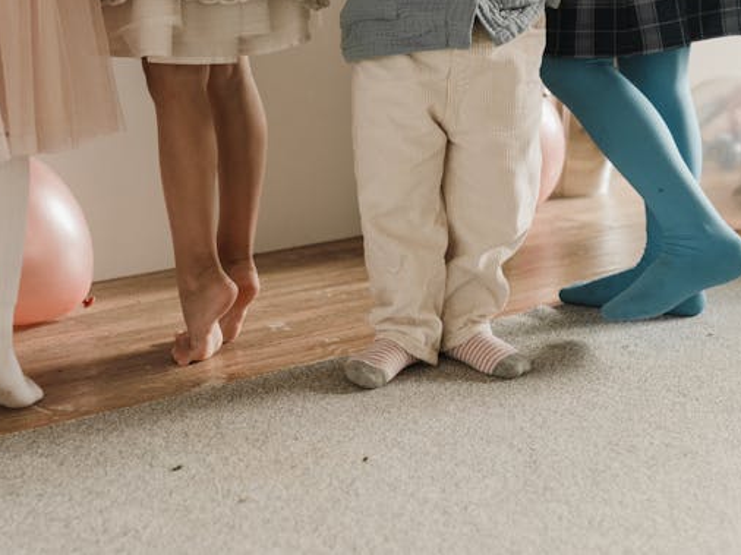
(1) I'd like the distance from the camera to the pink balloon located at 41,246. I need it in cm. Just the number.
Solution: 203.9
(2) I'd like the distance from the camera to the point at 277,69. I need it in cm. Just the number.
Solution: 255.8
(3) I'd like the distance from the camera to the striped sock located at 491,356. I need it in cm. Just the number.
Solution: 180.9
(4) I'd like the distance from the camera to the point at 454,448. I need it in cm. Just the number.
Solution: 160.4
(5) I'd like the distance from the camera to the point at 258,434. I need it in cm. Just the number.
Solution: 166.2
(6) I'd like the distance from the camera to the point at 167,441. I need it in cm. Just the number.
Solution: 165.6
